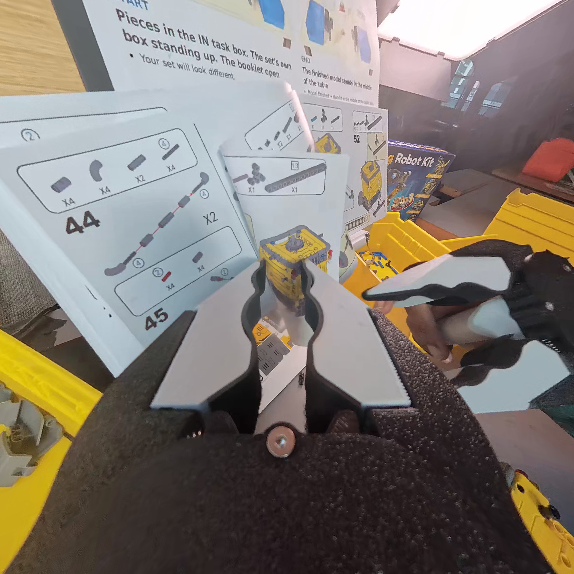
**Question:** ok so the large white printed board at [217, 44] and the dark blue cardboard kit box at [415, 176], which one is further away from the camera in this shot
**Answer:** I think the dark blue cardboard kit box.

**Question:** Report the depth value at the surface at [435, 428].
**Answer:** 58 mm, roughly.

**Question:** Tell me which of the hard yellow plastic bin at [406, 245] and the surface at [259, 543] sits nearer to the lens.
**Answer:** Pretty sure it's the surface at [259, 543].

**Question:** What's the length of the vector from the large white printed board at [217, 44] to the dark blue cardboard kit box at [415, 176]?
**Answer:** Estimated: 529 mm.

**Question:** Can you tell how far the surface at [552, 312] is from the camera?
**Answer:** Somewhere near 147 mm.

